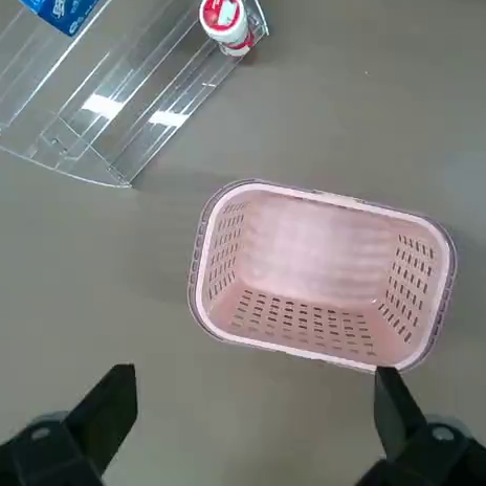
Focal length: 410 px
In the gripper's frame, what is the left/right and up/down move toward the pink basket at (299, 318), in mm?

29 millimetres to the right, then 116 millimetres down.

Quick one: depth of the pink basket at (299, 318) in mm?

About 587 millimetres.

